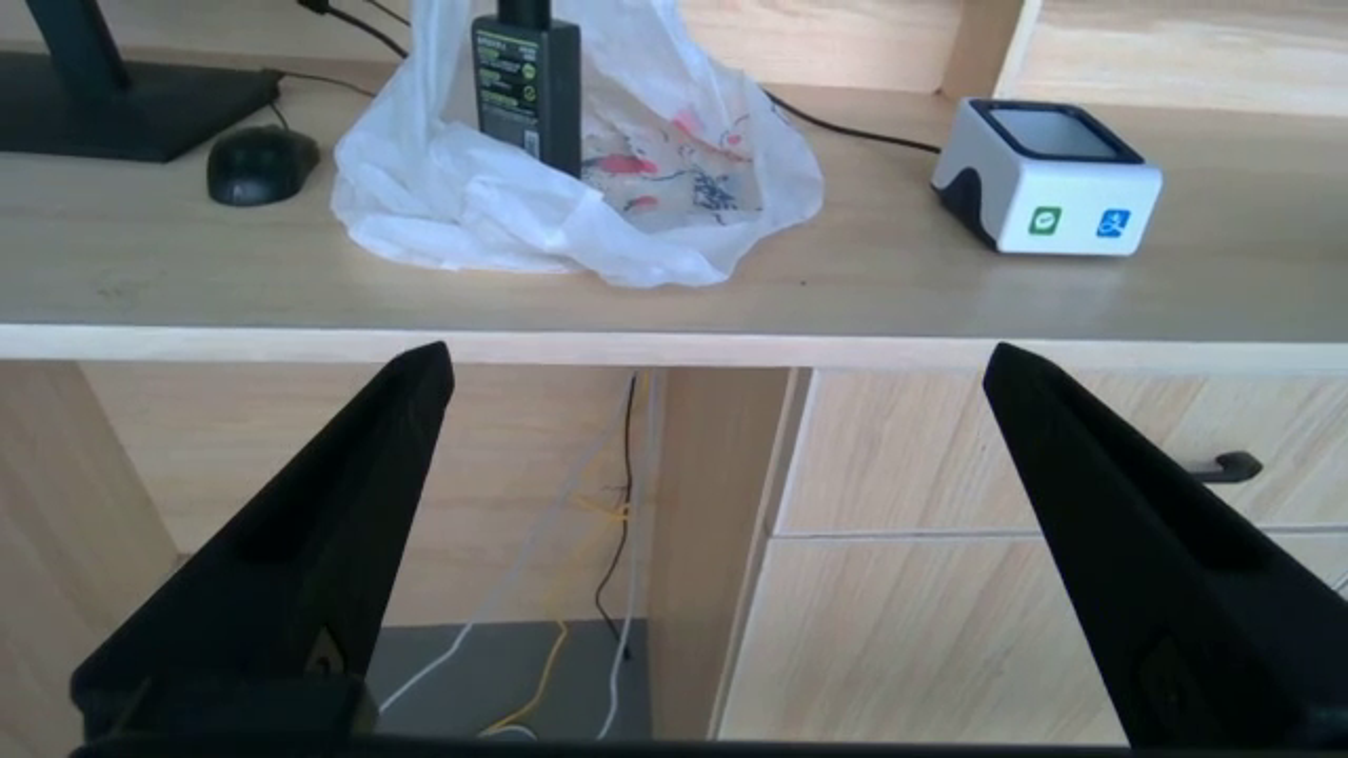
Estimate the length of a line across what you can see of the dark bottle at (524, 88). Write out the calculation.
True size ~ 6.7 cm
Endpoints: (477, 88), (580, 88)
Size in the image = 580 - 477 = 103 px
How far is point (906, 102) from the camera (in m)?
0.728
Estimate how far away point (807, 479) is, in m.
0.409
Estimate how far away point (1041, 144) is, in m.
0.437
